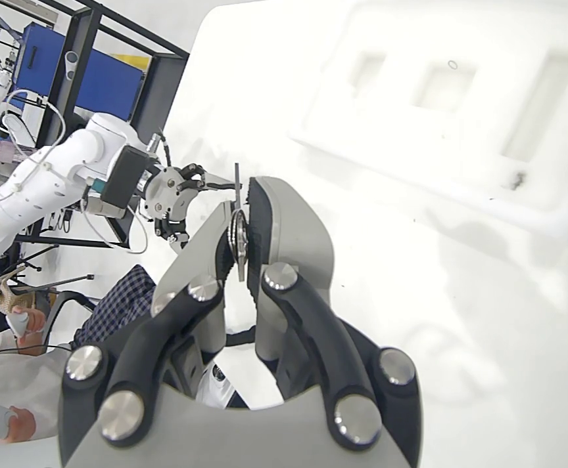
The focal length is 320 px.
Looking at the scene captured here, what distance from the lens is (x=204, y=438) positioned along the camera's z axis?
58mm

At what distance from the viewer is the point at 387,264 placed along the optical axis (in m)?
0.366

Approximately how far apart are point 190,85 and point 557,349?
70.4cm

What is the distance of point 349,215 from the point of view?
1.307 ft

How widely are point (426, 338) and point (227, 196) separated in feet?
1.184

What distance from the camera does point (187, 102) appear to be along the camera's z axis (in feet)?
2.115

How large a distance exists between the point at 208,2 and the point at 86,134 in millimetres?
1623

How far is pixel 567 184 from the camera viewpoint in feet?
0.810

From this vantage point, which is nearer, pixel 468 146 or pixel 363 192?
pixel 468 146

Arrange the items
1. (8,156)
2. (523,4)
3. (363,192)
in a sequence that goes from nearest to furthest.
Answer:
(523,4)
(363,192)
(8,156)

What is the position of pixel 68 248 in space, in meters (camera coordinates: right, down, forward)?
(-1.986, 0.147, 2.696)

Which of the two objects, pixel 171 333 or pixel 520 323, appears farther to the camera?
pixel 520 323

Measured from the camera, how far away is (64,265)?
2.705 metres

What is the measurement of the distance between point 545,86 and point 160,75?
48.60 inches

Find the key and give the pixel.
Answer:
(238, 241)

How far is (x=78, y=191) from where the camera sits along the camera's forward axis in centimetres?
45.1

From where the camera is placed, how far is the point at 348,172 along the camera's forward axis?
40.4 centimetres

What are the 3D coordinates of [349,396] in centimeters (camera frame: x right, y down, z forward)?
(1.2, 3.1, 6.5)
